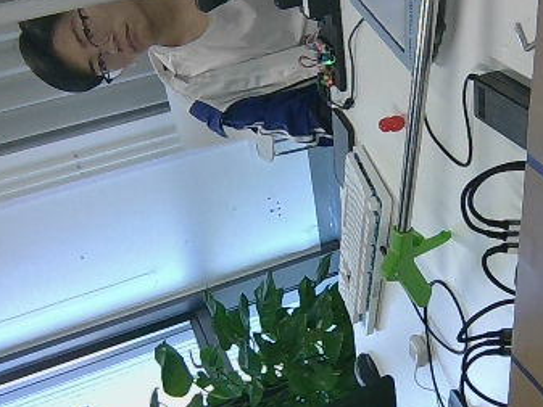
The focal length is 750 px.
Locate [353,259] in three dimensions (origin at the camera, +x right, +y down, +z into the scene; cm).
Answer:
(15.0, 10.3, 136.5)

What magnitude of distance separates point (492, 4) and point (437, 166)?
27.6cm

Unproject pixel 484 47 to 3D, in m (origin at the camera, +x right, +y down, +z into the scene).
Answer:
(0.219, -0.161, 0.761)

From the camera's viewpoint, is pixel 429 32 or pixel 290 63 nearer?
pixel 429 32

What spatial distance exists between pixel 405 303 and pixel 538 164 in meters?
0.69

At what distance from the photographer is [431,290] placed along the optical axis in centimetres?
101.5

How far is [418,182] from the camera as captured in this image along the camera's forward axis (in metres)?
1.04

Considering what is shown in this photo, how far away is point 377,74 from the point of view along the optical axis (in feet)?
3.47

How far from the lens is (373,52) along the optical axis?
1.05 m

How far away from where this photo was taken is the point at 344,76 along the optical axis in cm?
118.9

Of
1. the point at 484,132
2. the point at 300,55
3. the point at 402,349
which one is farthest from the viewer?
the point at 300,55

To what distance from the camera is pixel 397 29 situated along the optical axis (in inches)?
35.08

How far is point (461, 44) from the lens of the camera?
0.80 m

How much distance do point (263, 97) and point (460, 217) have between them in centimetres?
73.1

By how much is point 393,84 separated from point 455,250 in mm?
238

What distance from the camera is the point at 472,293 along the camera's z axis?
3.160 ft

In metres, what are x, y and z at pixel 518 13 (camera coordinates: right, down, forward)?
(0.229, -0.178, 0.686)

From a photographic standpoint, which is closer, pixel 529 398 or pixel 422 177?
pixel 529 398

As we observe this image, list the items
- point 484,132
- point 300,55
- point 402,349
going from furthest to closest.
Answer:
point 300,55 → point 402,349 → point 484,132

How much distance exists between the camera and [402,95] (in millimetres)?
994

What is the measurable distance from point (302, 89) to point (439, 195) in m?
0.67

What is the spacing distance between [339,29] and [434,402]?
63.7cm

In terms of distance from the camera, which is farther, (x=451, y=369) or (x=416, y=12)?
(x=451, y=369)
